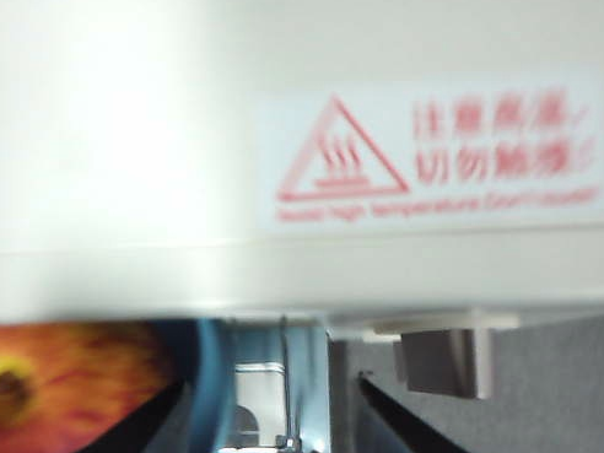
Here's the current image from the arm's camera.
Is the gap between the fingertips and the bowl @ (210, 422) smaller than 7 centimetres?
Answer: Yes.
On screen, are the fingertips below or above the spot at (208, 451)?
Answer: Above.
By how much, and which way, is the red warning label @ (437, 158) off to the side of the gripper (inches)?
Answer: Right: 1.0 inches.
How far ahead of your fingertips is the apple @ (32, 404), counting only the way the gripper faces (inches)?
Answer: Approximately 0.7 inches.
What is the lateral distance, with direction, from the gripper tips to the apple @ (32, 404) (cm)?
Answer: Left: 6.8 centimetres.
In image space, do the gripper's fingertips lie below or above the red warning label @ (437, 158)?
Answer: Below.
